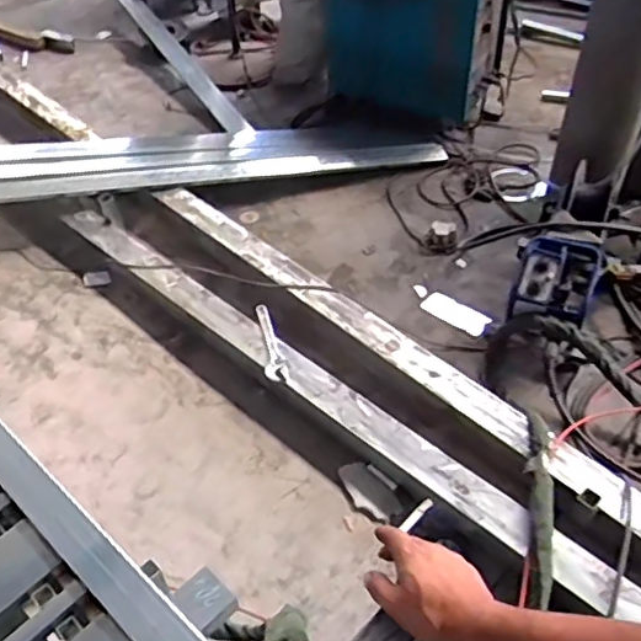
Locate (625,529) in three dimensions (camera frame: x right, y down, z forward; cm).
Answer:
(65.3, 45.1, 157.2)

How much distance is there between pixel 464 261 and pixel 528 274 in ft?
1.548

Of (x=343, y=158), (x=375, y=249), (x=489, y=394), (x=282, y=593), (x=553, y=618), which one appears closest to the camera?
(x=553, y=618)

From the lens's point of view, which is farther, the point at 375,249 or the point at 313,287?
the point at 375,249

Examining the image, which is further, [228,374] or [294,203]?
[294,203]

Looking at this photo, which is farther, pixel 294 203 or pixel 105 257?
pixel 294 203

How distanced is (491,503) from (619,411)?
0.514 metres

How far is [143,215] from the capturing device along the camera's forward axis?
244.9cm

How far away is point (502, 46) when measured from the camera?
2.655 m

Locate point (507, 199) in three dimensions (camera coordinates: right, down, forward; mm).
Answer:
(645, -416, 2556)

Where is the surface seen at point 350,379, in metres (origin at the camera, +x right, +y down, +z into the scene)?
(0.086, 0.176, 2.133)

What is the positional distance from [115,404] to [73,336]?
312 millimetres

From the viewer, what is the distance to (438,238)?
238.1 cm

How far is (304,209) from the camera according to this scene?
2.481 metres

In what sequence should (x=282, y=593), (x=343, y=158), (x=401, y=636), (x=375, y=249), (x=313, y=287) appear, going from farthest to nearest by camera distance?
1. (x=343, y=158)
2. (x=375, y=249)
3. (x=313, y=287)
4. (x=282, y=593)
5. (x=401, y=636)

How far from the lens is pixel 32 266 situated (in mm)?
2363

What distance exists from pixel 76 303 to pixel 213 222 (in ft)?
1.667

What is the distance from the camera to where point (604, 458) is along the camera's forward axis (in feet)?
5.752

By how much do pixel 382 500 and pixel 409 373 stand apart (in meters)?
0.350

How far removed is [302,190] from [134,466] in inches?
47.48

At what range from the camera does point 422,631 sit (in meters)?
0.631

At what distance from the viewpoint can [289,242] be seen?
2392 millimetres

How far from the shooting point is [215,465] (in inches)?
69.93
